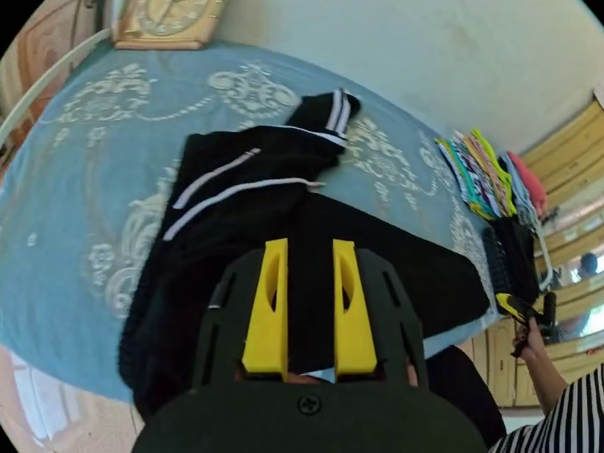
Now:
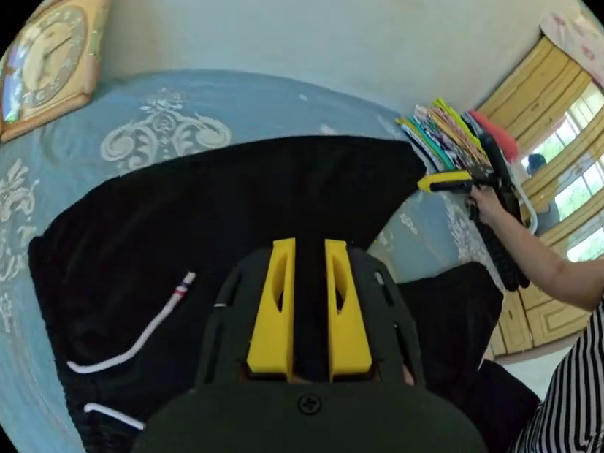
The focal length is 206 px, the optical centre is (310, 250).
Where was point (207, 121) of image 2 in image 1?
[284, 88]
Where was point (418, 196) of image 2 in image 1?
[430, 192]
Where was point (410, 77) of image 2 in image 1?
[457, 106]
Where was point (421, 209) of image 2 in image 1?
[429, 201]
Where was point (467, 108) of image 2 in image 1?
[507, 149]
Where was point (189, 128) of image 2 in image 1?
[271, 88]
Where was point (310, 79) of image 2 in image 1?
[370, 85]
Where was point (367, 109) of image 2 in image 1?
[412, 123]
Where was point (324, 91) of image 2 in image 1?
[379, 98]
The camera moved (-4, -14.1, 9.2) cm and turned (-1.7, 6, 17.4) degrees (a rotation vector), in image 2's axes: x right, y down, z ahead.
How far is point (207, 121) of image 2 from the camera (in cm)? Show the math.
In image 1: (284, 88)
Lens distortion: too large to triangulate
Depth ≈ 32.2 cm
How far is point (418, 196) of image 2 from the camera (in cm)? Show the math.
In image 1: (430, 192)
Lens distortion: too large to triangulate
Depth ≈ 51.9 cm
